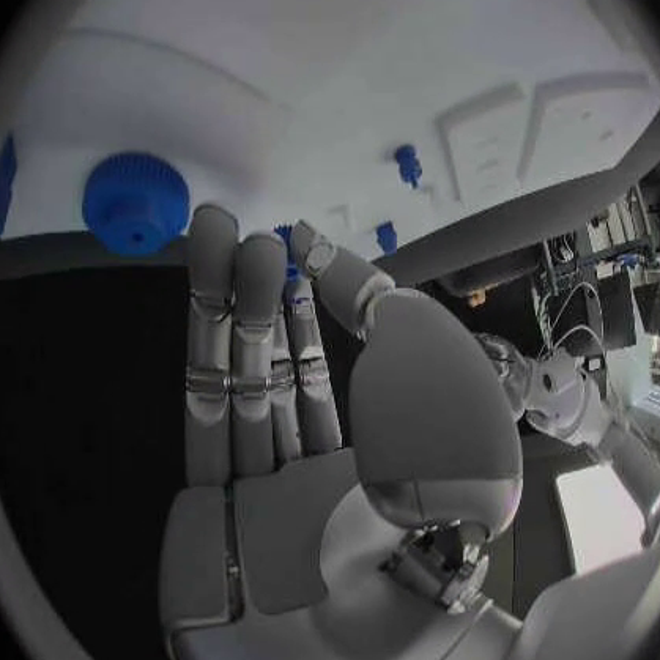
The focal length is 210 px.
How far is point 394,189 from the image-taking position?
147 mm

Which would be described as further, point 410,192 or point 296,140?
point 410,192

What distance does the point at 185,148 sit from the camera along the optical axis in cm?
7.3

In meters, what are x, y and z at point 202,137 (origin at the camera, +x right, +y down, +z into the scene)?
(-0.059, -0.069, 0.072)

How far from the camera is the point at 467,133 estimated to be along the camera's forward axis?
8.6 cm

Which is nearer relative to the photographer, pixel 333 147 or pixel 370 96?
pixel 370 96

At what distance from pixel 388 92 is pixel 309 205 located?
0.087 metres

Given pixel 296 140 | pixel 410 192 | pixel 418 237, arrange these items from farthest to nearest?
pixel 418 237 > pixel 410 192 > pixel 296 140

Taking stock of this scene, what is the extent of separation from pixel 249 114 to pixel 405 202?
0.463ft

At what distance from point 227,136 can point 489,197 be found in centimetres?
23.3

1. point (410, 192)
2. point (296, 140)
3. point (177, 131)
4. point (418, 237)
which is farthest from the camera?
point (418, 237)

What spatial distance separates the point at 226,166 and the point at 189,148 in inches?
0.85

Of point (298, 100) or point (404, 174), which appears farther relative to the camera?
point (404, 174)

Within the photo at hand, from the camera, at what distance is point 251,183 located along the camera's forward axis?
11.0 centimetres

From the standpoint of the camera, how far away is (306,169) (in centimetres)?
11.2

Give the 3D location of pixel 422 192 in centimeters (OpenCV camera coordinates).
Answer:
(7.8, -9.3, 15.6)

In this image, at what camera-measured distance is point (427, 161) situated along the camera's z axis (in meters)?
0.118

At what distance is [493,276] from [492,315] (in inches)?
55.85

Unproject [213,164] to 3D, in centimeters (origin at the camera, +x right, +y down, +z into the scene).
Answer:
(-6.1, -6.8, 8.8)

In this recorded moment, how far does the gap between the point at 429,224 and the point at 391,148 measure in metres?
0.139

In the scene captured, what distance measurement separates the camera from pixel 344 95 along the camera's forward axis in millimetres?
71

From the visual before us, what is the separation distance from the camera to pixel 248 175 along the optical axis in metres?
0.104

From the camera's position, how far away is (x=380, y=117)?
8.4 cm
